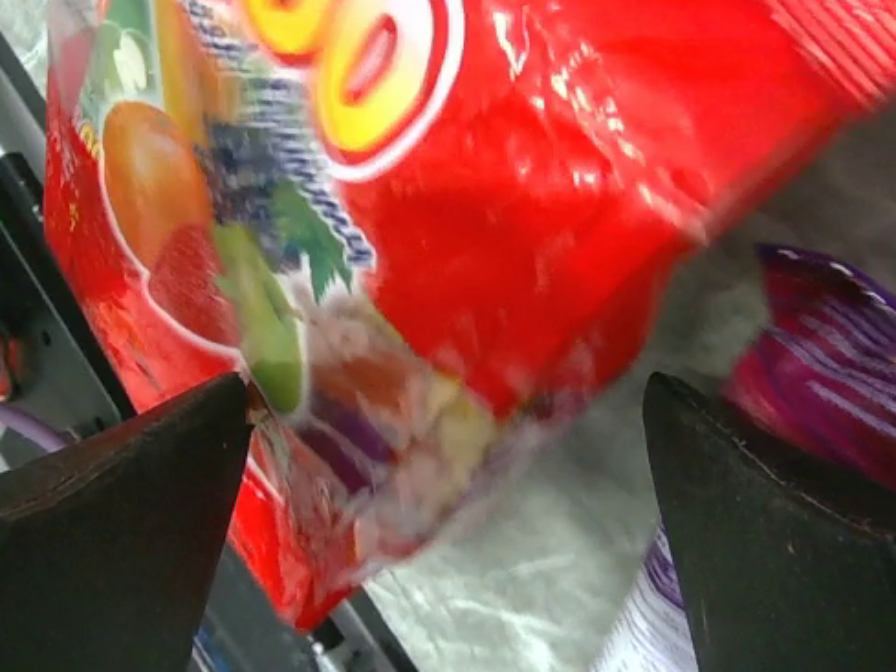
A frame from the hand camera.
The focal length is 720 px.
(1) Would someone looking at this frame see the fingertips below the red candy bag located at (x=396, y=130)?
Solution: yes
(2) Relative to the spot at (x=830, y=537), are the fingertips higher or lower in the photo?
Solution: higher
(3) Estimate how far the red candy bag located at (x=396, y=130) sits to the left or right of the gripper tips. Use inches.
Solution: 0.1 in left
